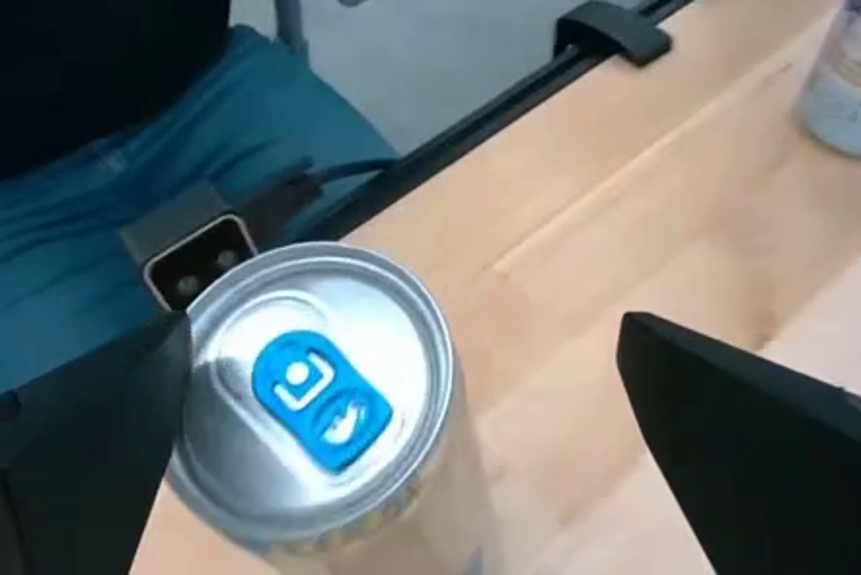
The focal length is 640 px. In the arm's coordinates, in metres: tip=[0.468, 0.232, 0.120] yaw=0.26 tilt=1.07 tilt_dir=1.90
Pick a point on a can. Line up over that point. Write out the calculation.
Can: pixel (304, 398)
Going straight down, the gripper lands at: (415, 335)
Error right in the image ≈ -0.018 m
Error up in the image ≈ -0.012 m
Image right, in the arm's axes = (cos(yaw), sin(yaw)) = (cos(0.26), sin(0.26)) = (0.966, 0.257)
Image up, in the arm's axes = (-sin(yaw), cos(yaw)) = (-0.257, 0.966)
Move = error right * image right + error up * image up = -0.018 * (0.966, 0.257) + (-0.012) * (-0.257, 0.966) = (-0.014, -0.016) m
Target = tip + move = (0.468, 0.232) + (-0.014, -0.016) = (0.454, 0.216) m
Distance to move = sqrt((-0.014)^2 + (-0.016)^2) = 0.021 m
Lined up to begin with (within 0.02 m)? 0.021 >= 0.02, so no
